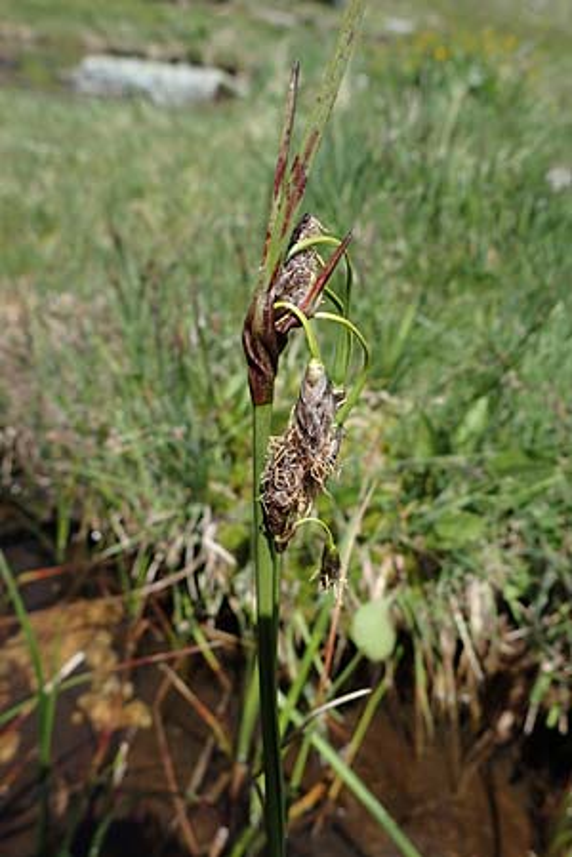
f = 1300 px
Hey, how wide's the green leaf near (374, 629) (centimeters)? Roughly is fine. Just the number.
1
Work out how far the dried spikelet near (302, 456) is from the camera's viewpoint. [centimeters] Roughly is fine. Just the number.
14
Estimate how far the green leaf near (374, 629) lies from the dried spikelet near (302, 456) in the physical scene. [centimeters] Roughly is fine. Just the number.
15
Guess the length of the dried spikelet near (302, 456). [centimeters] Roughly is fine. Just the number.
2
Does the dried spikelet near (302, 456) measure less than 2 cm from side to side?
Yes
